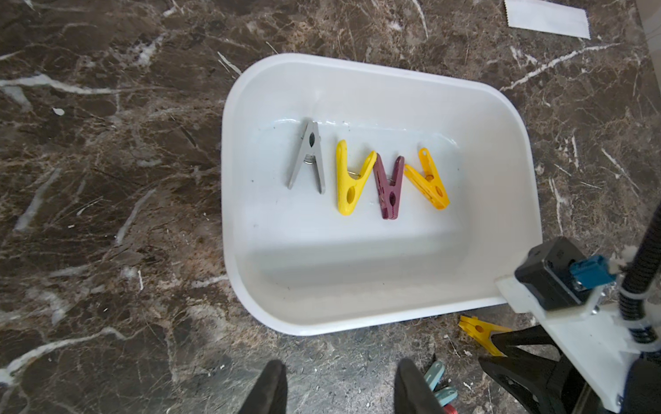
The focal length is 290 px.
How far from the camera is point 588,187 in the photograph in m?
0.362

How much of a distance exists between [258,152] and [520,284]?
8.07 inches

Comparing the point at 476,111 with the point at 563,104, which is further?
the point at 563,104

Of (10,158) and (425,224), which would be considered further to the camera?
(425,224)

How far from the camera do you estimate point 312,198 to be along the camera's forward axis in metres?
0.245

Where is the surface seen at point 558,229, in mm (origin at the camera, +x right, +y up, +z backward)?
(266, -25, -335)

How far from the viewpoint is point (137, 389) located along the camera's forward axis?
0.195 m

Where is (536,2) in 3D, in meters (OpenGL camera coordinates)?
(0.263, 0.244, -0.371)

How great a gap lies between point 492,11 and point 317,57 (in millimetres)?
284

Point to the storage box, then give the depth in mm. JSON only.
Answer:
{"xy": [231, 202], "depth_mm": 164}

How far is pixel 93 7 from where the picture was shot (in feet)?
0.713

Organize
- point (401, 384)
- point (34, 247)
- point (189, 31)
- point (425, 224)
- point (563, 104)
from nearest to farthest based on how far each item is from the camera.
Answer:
point (401, 384) < point (34, 247) < point (189, 31) < point (425, 224) < point (563, 104)

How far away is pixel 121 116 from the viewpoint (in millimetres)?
214

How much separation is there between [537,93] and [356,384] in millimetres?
370

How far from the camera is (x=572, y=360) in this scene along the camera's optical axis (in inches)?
6.85

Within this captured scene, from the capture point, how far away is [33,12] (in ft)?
0.675

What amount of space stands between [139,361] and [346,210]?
0.568 ft

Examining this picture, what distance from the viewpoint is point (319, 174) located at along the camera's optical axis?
0.788 feet
